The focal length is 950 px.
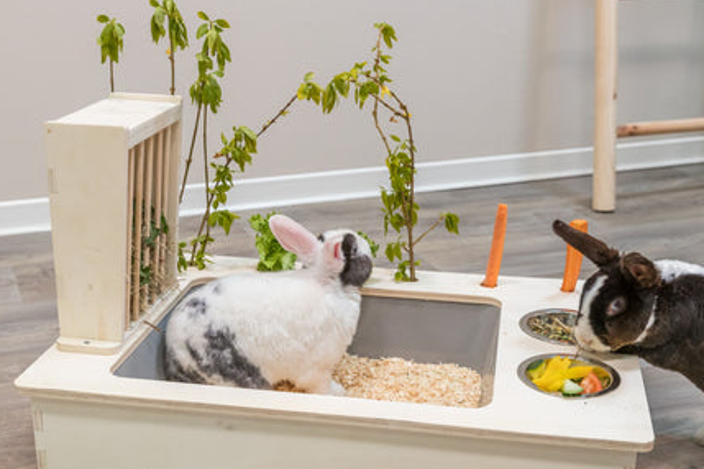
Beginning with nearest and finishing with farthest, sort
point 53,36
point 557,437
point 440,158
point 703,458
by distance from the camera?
point 557,437 < point 703,458 < point 53,36 < point 440,158

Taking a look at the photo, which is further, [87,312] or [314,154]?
[314,154]

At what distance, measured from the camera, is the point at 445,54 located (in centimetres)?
284

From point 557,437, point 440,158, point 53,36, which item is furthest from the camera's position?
point 440,158

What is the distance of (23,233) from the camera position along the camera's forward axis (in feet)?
8.12

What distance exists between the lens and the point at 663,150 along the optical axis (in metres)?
3.21

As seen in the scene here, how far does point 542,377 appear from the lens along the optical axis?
1.32 meters

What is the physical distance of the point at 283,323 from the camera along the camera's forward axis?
1372 millimetres

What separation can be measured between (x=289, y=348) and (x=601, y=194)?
1.58m

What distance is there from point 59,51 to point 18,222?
1.49ft

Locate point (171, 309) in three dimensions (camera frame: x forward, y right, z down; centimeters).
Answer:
(153, -29, 12)

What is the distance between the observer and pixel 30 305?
2.02m

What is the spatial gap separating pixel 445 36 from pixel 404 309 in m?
1.41

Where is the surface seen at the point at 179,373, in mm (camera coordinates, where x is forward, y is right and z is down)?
(1418, -259, 208)

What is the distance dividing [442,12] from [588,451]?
188cm

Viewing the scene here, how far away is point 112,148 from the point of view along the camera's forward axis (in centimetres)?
127

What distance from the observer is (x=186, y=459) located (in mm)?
1282

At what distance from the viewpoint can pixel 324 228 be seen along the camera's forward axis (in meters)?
2.52

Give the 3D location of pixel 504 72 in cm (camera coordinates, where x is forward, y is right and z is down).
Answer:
(293, 47, -50)

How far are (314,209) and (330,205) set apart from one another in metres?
0.06

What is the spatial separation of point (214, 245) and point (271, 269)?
31.3 inches

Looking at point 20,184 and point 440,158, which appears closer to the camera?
point 20,184
